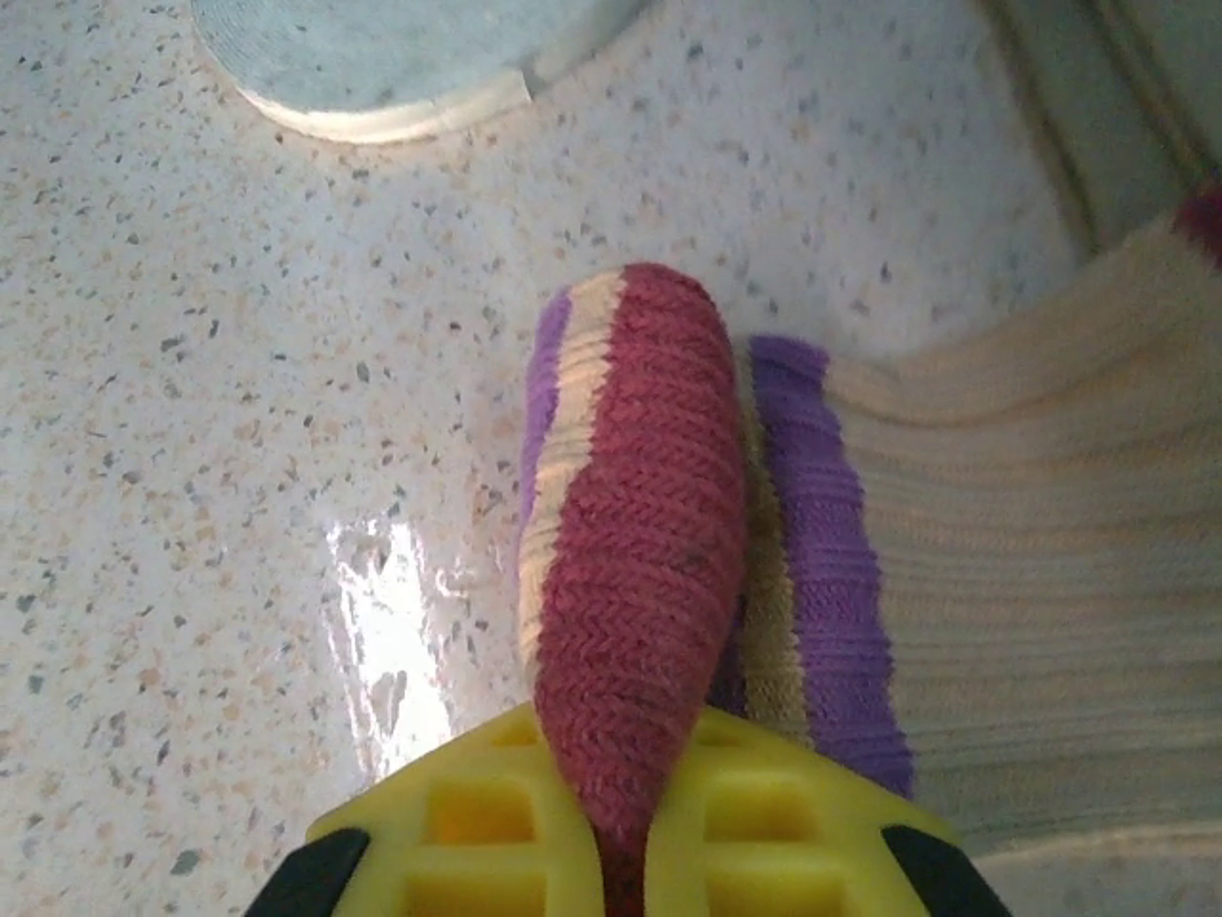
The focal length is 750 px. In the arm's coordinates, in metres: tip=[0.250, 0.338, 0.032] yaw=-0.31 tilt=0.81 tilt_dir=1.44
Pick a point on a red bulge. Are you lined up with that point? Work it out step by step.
Red bulge: pixel (636, 535)
Spot straight below the gripper: (651, 740)
Offset right in the image ≈ 0.006 m
Offset up in the image ≈ 0.021 m
Image right, in the arm's axes = (cos(yaw), sin(yaw)) = (cos(-0.31), sin(-0.31)) = (0.952, -0.305)
Image up, in the arm's axes = (-sin(yaw), cos(yaw)) = (0.305, 0.952)
Move = offset right * image right + offset up * image up = 0.006 * (0.952, -0.305) + 0.021 * (0.305, 0.952) = (0.012, 0.018) m
New position = tip + move = (0.250, 0.338) + (0.012, 0.018) = (0.262, 0.356) m
Distance to move = sqrt(0.012^2 + 0.018^2) = 0.022 m
Lined up (within 0.02 m)? 0.022 >= 0.02, so no
